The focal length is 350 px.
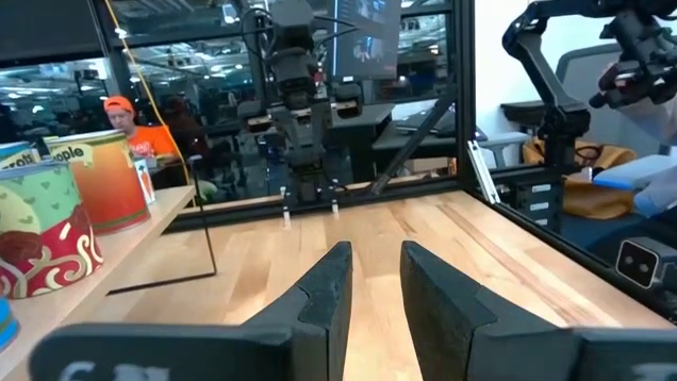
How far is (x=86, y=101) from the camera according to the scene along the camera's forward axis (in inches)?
118.59

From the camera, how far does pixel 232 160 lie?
11.134ft

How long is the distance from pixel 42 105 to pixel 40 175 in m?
3.636

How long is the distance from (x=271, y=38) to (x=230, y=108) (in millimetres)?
2929

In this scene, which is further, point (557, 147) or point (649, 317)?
point (557, 147)

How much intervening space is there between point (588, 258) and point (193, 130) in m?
3.349

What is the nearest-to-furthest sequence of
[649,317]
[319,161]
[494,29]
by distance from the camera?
[649,317], [319,161], [494,29]

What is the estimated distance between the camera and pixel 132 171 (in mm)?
372

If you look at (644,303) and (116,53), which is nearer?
(644,303)

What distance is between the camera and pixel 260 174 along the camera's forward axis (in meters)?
3.463

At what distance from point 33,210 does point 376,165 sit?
3.216 feet

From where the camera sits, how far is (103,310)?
0.487m

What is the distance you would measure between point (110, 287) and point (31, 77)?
12.128 feet

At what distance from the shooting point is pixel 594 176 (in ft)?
3.515

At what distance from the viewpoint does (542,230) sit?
55.5 cm

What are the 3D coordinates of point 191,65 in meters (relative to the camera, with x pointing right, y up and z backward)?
(-1.341, 1.137, -3.141)

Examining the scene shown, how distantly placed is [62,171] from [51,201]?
2.4 centimetres

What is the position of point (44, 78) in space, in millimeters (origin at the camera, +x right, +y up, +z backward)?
(-2478, 946, -2909)

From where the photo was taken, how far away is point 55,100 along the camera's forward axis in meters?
2.959

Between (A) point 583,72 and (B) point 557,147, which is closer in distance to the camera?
(B) point 557,147

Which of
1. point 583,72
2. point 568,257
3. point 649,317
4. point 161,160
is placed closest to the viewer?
point 649,317

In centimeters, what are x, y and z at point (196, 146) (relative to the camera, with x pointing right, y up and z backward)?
(-135.7, 42.2, -329.9)

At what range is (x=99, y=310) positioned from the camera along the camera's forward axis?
19.21 inches
